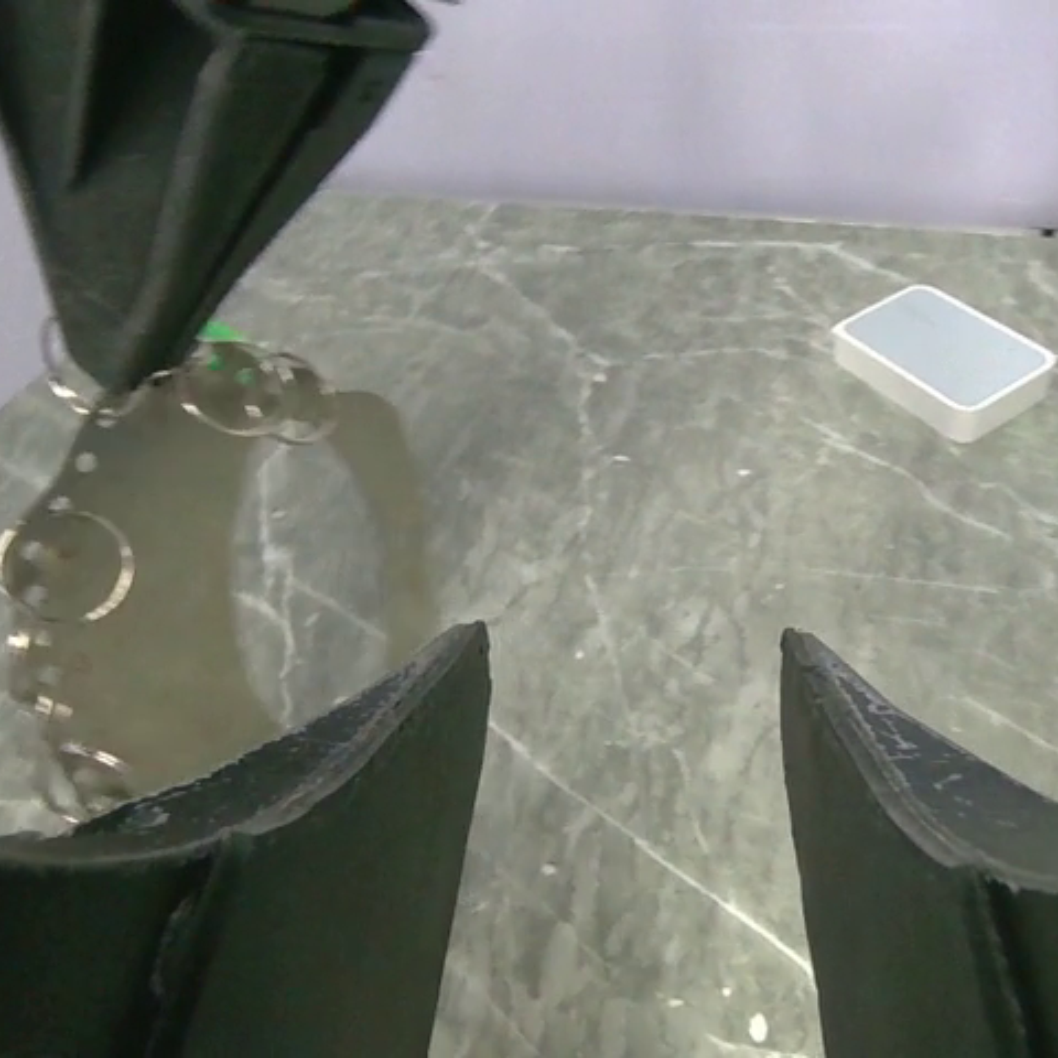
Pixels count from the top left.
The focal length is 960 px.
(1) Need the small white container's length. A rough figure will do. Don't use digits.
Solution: four inches
